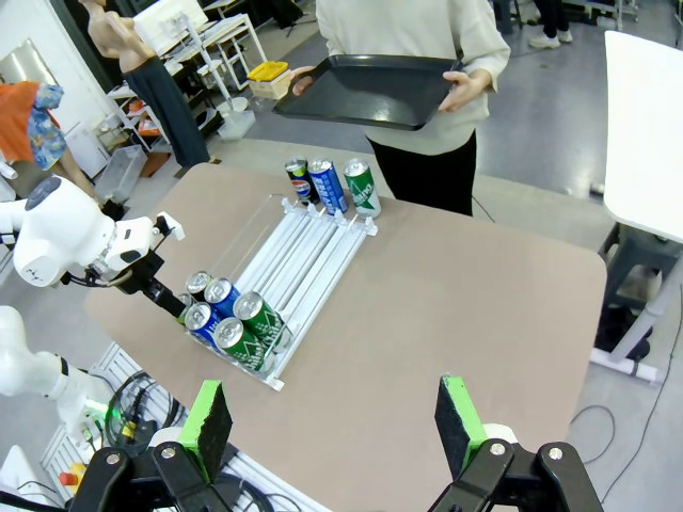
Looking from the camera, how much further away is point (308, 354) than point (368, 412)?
0.09 m

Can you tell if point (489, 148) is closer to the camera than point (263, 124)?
Yes

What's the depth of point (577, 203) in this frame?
1.77 m

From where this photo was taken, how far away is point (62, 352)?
2.19 m

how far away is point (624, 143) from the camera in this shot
0.76 m

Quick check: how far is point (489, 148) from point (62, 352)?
3.17 m

